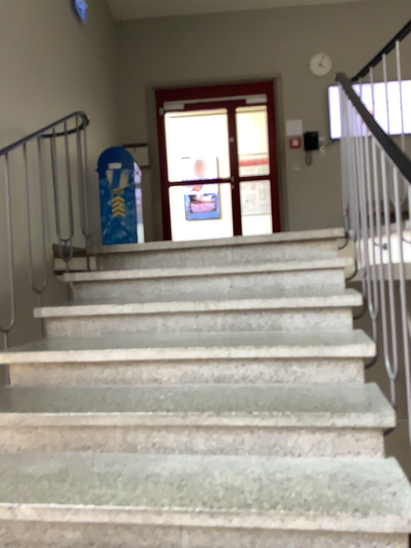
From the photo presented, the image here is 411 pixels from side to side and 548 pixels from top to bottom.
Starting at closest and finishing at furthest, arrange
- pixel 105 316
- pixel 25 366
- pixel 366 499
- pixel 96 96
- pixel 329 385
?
pixel 366 499
pixel 329 385
pixel 25 366
pixel 105 316
pixel 96 96

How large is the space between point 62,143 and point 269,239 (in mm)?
1950

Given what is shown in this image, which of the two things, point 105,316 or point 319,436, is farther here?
point 105,316

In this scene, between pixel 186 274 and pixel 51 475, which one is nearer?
pixel 51 475

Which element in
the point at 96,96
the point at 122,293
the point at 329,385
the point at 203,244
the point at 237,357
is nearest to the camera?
the point at 329,385

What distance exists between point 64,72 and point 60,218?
1408 millimetres

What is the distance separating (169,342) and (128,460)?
1.87ft

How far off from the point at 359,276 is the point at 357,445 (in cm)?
70

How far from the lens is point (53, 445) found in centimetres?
166

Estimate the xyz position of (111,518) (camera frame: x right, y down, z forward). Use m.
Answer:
(-0.28, 0.74, 1.33)

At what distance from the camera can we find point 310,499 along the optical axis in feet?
4.09

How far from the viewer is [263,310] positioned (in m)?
2.14

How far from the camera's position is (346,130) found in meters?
2.40

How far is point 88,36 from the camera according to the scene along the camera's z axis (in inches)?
181

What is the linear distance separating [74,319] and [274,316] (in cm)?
100

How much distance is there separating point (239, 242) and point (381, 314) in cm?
112

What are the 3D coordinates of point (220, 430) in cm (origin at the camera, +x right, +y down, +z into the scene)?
(6, 57, 158)

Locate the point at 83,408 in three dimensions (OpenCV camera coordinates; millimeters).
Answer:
(-459, 534, 1700)

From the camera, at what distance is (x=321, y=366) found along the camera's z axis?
177 centimetres

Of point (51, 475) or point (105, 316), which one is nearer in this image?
point (51, 475)

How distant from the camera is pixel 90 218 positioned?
3107 millimetres

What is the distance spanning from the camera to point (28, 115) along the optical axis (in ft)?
10.4

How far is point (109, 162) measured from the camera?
4.50m
